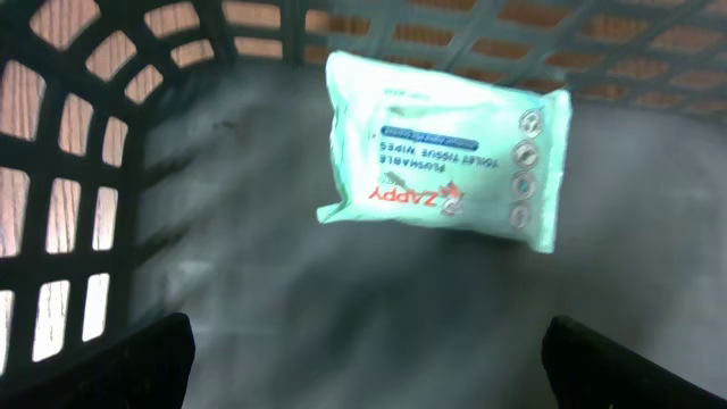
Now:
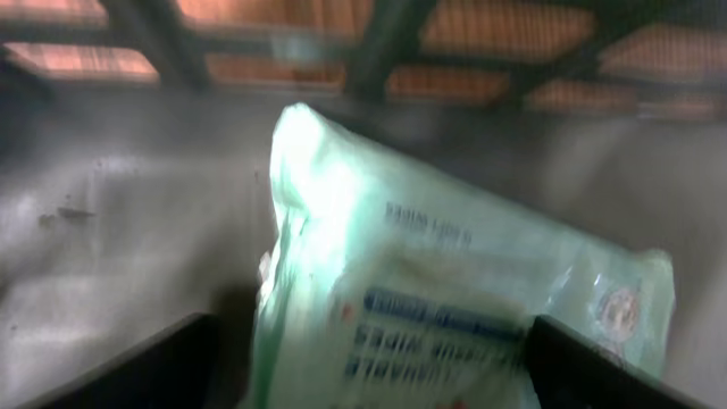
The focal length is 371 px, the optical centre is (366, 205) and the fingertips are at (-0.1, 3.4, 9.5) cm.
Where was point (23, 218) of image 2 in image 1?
[205, 124]
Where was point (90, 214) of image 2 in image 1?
[236, 124]
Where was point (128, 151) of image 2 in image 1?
[258, 95]
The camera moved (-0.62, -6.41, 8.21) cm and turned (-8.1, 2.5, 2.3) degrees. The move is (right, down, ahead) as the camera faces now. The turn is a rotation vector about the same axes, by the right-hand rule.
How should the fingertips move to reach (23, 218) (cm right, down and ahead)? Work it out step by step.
Match in image 1: (205, 124)
Lens distortion: small
With the camera's turn undone = (205, 124) rotated by (8.1, -2.5, -2.3) degrees = (174, 72)
Disparity in x = 174 - 23 = 151 px
Pixels from centre = 174 - 366 = -192 px
Depth = (focal length × move right - pixels from centre × move ahead) / disparity = (371 × (-0.62) - (-192) × 8.21) / 151 = (-230.02 - (-1576.32)) / 151 = 1346.3 / 151 = 8.9 cm
Right of the camera = (x - centre x) × depth / focal length = (23 - 366) × 8.9 / 371 = -8.2 cm
Down from the camera = (y - centre y) × depth / focal length = (218 - 205) × 8.9 / 371 = 0.3 cm
From the fingertips = (right, down, depth) - fingertips = (-8.2, 0.3, 8.9) - (-0.1, 3.4, 9.5) = (-8.1, -3.1, -0.6) cm
Between the fingers? no
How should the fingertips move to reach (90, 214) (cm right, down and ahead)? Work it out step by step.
Match in image 1: (236, 124)
Lens distortion: small
With the camera's turn undone = (236, 124) rotated by (8.1, -2.5, -2.3) degrees = (207, 71)
Disparity in y = 71 - 214 = -143 px
Pixels from centre = 71 - 205 = -134 px
Depth = (focal length × move down - pixels from centre × move ahead) / disparity = (371 × (-6.41) - (-134) × 8.21) / (-143) = (-2378.11 - (-1100.14)) / (-143) = -1277.97 / (-143) = 8.9 cm
Right of the camera = (x - centre x) × depth / focal length = (90 - 366) × 8.9 / 371 = -6.6 cm
Down from the camera = (y - centre y) × depth / focal length = (214 - 205) × 8.9 / 371 = 0.2 cm
From the fingertips = (right, down, depth) - fingertips = (-6.6, 0.2, 8.9) - (-0.1, 3.4, 9.5) = (-6.5, -3.2, -0.6) cm
Between the fingers? no
